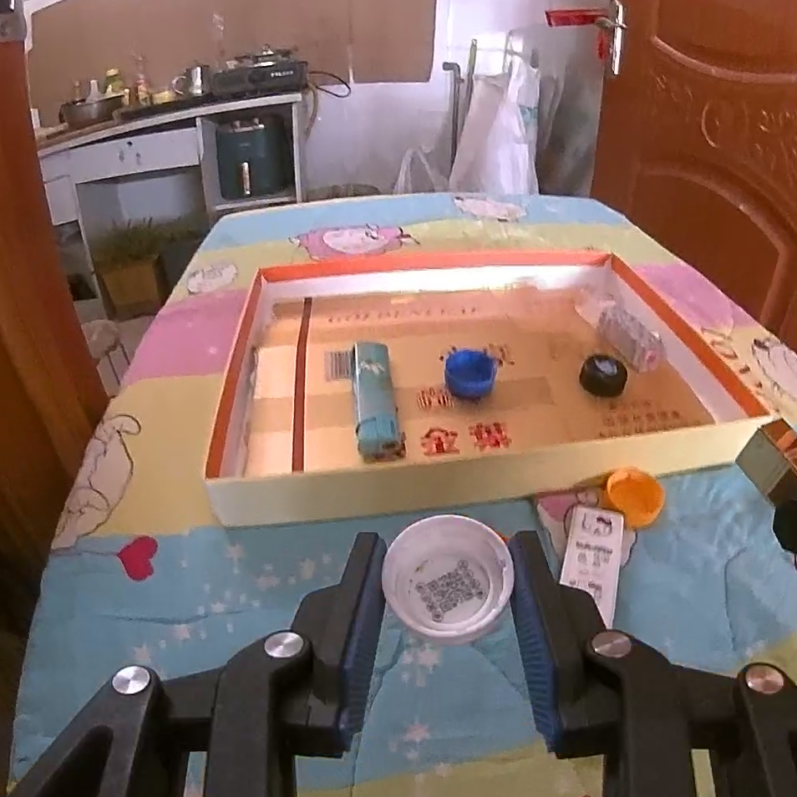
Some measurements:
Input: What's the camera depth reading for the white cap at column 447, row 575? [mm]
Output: 114
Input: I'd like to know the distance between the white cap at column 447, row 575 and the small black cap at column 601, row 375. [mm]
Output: 220
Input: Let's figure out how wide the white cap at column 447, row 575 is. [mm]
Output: 30
